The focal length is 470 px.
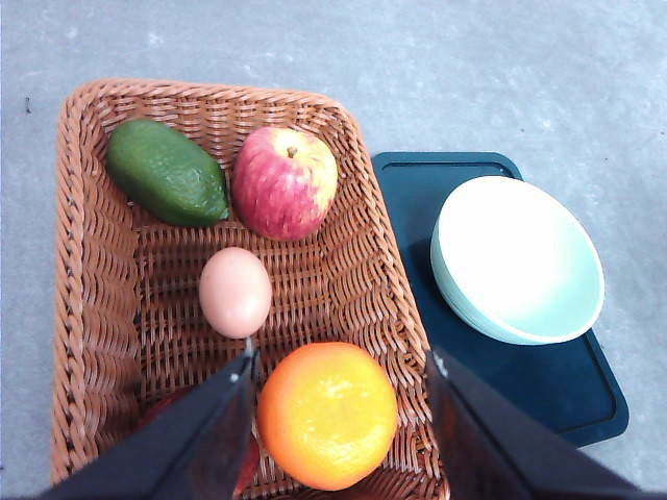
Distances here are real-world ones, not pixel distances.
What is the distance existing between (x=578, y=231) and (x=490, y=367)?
0.133 meters

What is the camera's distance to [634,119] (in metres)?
0.607

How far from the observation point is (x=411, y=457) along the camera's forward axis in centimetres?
27.5

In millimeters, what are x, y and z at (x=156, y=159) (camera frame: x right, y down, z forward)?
(-117, -55, 292)

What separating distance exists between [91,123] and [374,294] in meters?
0.211

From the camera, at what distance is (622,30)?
71.8cm

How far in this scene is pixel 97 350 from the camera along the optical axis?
0.248 meters

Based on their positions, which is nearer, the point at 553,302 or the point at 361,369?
the point at 361,369

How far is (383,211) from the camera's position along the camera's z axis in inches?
13.03

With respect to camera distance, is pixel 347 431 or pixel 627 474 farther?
pixel 627 474

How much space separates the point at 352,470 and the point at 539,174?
37.8 centimetres

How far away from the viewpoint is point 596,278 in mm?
369

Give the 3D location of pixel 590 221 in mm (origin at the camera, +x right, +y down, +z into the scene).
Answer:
(251, -29, 490)

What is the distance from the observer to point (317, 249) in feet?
1.181

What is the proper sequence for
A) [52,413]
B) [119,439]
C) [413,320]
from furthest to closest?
[413,320]
[119,439]
[52,413]

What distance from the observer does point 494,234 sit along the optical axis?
414mm

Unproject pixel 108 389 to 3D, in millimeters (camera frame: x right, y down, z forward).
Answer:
(-125, 73, 249)

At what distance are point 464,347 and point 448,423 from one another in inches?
10.92

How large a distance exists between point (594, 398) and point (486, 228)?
0.161 metres

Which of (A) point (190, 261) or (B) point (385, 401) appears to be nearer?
(B) point (385, 401)

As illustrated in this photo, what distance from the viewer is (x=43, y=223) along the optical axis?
31.7cm

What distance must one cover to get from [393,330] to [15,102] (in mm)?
325

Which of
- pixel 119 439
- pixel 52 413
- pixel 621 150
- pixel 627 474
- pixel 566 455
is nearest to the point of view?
pixel 566 455
